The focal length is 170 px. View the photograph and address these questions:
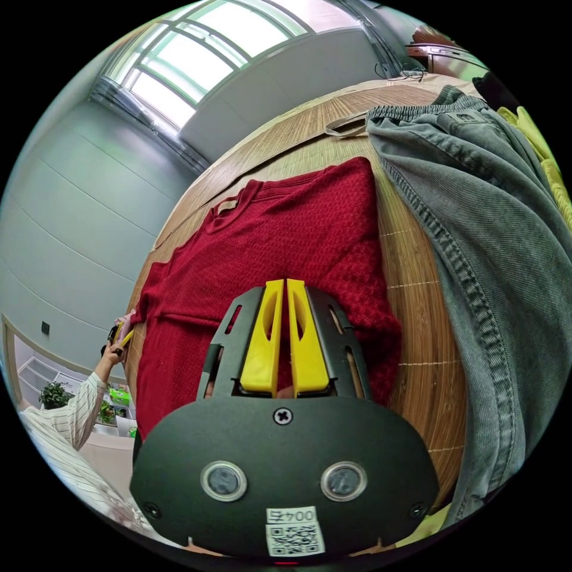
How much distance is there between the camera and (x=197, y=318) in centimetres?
22.6

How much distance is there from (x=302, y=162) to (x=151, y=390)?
0.621 meters

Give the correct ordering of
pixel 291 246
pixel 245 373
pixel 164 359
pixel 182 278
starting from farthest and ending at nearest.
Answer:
pixel 182 278 > pixel 164 359 > pixel 291 246 > pixel 245 373

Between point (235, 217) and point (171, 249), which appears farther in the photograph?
point (171, 249)

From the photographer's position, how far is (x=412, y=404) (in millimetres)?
83

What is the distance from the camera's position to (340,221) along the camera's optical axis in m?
0.154

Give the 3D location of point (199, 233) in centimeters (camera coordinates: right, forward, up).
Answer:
(-24.0, 40.4, 16.0)

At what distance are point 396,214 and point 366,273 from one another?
0.089 metres

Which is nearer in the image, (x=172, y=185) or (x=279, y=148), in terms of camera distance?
(x=279, y=148)

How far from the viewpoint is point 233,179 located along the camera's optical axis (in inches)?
18.55

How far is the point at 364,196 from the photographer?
0.145 meters

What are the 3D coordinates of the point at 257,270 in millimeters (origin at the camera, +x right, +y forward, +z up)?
(-38, 206, 28)

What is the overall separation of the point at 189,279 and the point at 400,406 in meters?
0.371

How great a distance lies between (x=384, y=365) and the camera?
0.099 m

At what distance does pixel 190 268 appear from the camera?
0.317 metres

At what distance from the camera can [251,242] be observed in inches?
9.37

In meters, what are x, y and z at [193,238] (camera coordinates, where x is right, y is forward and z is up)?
(-0.269, 0.423, 0.155)

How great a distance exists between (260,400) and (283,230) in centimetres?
19.9

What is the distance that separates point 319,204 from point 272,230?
0.073 m

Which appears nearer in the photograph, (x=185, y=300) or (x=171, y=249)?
(x=185, y=300)

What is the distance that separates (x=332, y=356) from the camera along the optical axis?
71mm

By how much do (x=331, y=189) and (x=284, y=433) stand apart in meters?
0.229

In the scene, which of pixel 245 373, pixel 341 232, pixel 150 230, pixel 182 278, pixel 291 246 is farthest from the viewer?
pixel 150 230
